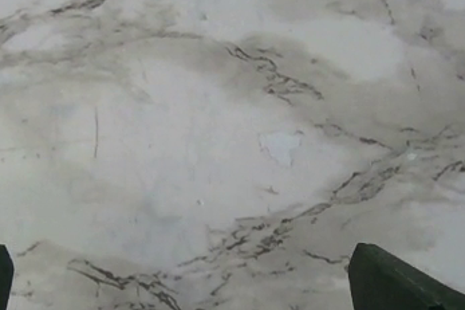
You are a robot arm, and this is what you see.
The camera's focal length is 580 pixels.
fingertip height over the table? The drop is 0.049 m.
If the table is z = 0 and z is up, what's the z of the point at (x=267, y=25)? It's 0.000 m up.
